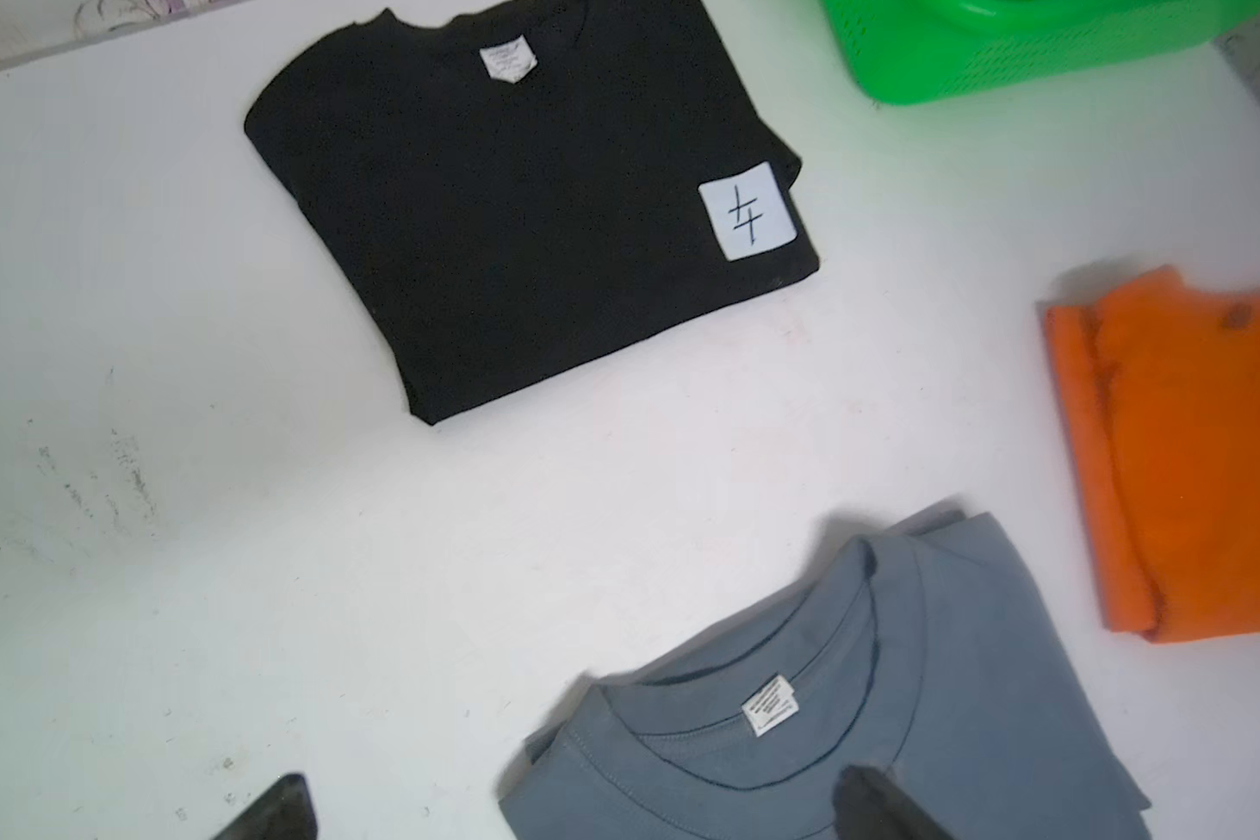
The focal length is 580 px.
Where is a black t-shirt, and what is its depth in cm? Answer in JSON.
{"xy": [550, 211], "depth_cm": 34.3}
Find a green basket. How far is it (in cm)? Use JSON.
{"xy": [934, 39], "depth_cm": 32.2}
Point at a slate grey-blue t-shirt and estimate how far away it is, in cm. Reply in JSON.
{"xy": [671, 818], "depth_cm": 28.4}
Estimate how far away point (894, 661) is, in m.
0.311
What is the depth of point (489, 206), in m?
0.340
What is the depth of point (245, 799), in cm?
27.9
